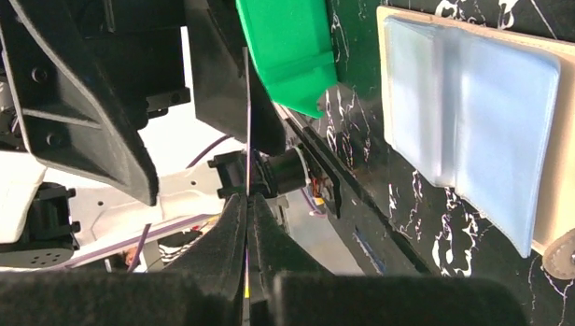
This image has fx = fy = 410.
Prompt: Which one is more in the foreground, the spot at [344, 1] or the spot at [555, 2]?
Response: The spot at [555, 2]

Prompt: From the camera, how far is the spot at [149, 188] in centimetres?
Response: 13.7 centimeters

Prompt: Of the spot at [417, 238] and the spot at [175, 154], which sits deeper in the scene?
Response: The spot at [175, 154]

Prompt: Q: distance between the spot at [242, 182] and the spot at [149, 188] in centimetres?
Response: 42.6 centimeters

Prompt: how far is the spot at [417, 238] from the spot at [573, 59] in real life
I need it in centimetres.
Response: 21.7 centimeters

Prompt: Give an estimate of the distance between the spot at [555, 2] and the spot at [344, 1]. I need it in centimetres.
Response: 19.1 centimeters

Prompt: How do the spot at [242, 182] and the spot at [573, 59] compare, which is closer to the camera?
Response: The spot at [573, 59]

